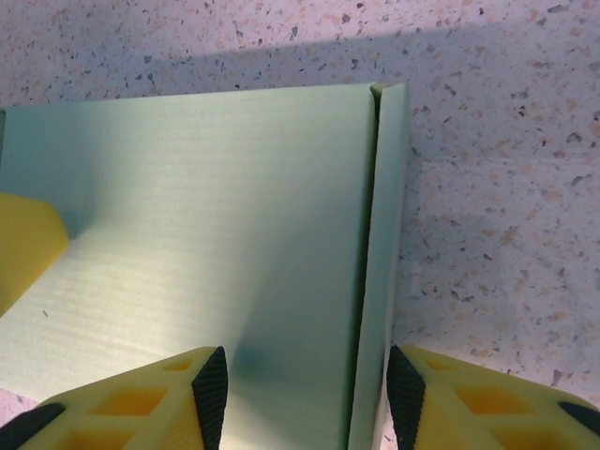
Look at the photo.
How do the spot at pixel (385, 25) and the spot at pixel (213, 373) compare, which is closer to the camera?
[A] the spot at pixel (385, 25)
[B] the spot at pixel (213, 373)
B

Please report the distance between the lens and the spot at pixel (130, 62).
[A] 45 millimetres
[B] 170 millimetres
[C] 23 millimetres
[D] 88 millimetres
B

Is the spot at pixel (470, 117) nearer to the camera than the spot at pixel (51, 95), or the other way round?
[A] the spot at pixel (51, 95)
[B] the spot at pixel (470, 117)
B

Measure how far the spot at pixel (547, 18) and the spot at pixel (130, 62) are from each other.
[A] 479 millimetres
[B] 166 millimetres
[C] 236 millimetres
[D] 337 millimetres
B

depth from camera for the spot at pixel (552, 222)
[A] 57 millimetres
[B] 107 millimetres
B

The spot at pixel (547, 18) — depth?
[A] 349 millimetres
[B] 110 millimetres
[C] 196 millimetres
B

